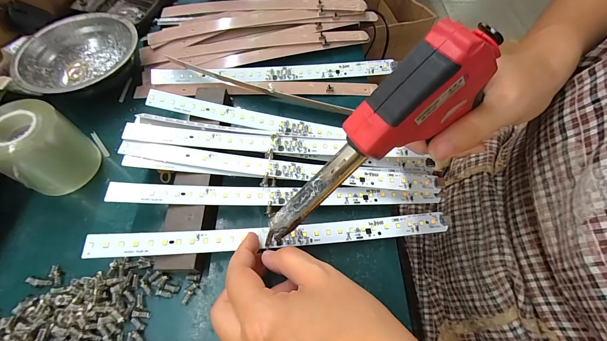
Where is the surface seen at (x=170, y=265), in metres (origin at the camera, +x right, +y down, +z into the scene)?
(-0.101, 0.073, 0.214)

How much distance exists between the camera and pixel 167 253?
8.47 inches

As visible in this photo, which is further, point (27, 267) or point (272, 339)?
point (27, 267)

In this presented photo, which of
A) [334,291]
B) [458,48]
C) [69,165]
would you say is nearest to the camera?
[458,48]

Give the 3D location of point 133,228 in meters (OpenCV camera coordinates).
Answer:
(-0.151, 0.052, 0.249)

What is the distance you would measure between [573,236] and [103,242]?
321 mm

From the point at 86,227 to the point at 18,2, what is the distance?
0.278 meters

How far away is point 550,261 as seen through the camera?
0.672 ft

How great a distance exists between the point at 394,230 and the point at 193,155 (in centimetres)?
19.0

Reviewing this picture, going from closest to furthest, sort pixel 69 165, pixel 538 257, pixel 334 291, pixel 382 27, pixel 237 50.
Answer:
1. pixel 334 291
2. pixel 538 257
3. pixel 69 165
4. pixel 237 50
5. pixel 382 27

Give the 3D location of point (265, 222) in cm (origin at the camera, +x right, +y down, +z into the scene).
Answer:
(-3.3, 4.6, 24.6)

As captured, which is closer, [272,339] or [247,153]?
[272,339]

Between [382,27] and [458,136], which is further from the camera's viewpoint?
[382,27]

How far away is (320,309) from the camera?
15.4cm

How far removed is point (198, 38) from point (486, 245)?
15.62 inches

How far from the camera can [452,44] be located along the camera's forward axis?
141mm

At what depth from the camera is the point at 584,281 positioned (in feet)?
0.567

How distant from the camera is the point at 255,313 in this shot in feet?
0.486

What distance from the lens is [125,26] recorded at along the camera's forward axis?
335mm

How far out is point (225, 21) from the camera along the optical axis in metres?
0.362

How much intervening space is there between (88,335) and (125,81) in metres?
0.266

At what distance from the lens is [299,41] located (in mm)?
352

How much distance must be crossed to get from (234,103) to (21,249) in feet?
0.759
